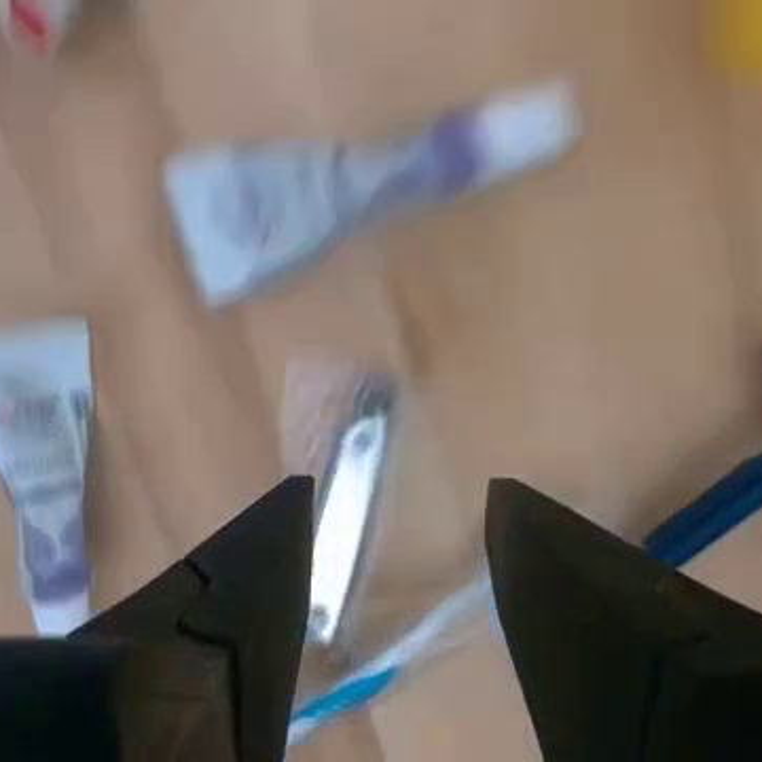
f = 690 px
1. quick one: does the toothpaste tube seen at (x=271, y=200) have to move left or right to line up with the gripper?
right
2. robot gripper, reach the toothpaste tube seen at (x=271, y=200): which vertical image direction?
up
